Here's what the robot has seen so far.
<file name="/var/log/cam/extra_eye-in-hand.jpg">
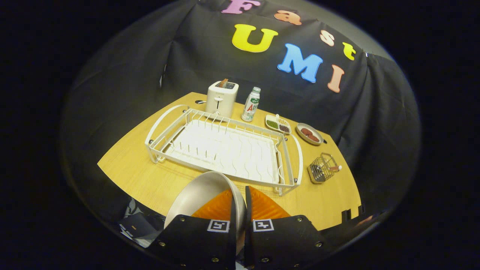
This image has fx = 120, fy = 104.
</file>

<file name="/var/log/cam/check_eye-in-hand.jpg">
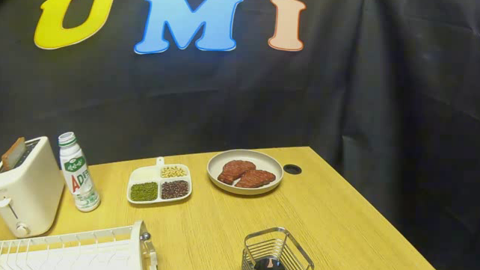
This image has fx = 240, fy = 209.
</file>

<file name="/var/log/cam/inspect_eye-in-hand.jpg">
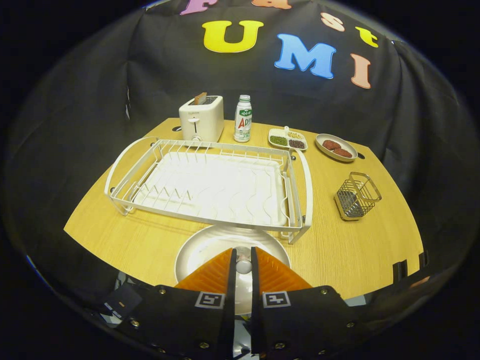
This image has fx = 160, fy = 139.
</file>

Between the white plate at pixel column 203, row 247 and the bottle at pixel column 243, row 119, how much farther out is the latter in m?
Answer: 0.245
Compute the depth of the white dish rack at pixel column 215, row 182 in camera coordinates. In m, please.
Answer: 0.417
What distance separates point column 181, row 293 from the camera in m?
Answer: 0.062
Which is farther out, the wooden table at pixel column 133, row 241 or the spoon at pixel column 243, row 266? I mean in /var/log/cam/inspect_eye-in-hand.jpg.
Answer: wooden table
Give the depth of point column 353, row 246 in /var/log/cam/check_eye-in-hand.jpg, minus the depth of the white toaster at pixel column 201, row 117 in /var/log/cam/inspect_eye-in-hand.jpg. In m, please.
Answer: -0.067
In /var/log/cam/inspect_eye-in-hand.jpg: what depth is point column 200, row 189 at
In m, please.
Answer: 0.394
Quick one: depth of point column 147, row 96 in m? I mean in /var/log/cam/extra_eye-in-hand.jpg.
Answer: 0.656
